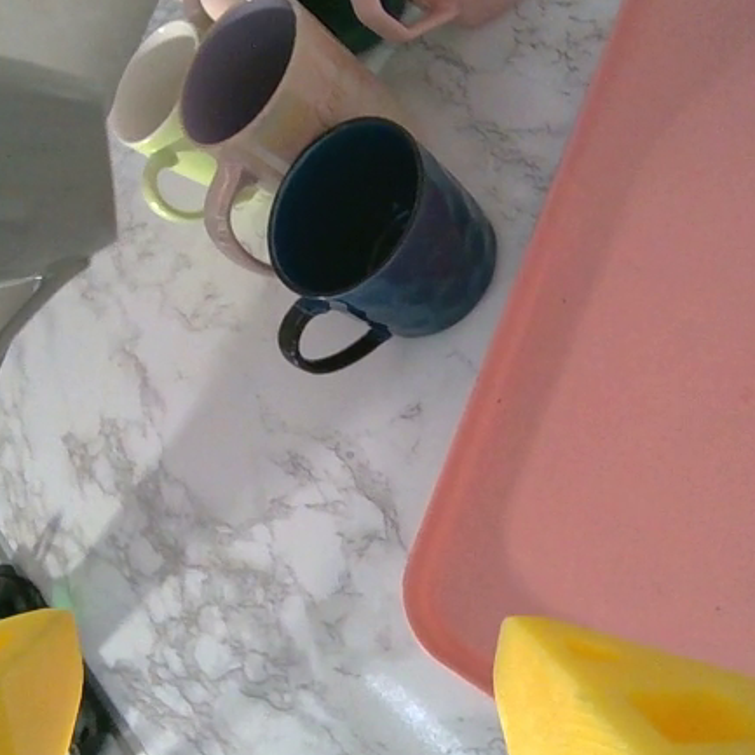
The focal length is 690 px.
If the robot grabbed the yellow-green mug at x=154, y=89 when it meant to grab the navy mug at x=380, y=229, did it err to the left or right? left
To push the yellow-green mug at x=154, y=89 away from the navy mug at x=380, y=229, which side of the yellow-green mug at x=154, y=89 does my hand go on, left or right, from the camera's view? right
